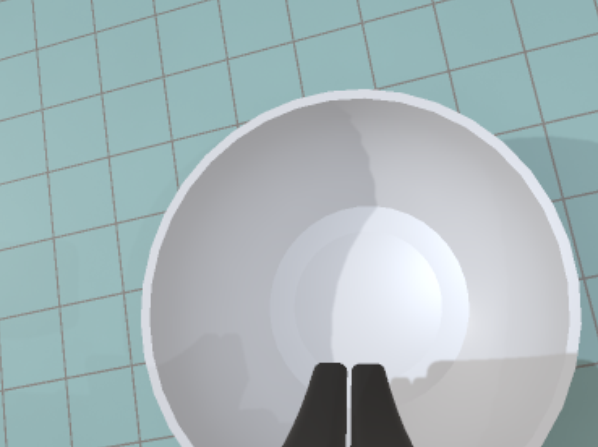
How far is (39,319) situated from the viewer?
0.850 ft

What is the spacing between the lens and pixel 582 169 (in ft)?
0.694

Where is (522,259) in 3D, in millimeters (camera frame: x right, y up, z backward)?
(69, -11, -193)

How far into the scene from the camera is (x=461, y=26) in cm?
23.1

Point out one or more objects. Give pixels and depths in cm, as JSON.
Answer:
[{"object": "bowl", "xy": [362, 279], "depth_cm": 22.3}]

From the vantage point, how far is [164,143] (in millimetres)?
256

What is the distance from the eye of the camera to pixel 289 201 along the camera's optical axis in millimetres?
226

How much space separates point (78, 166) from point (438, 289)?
15.2 cm

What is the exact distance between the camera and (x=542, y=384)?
0.177 m

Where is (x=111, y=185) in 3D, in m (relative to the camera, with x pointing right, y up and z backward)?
(-0.074, 0.015, -0.260)

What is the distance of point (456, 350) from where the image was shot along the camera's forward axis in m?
0.210

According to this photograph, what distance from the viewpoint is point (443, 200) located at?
0.695ft
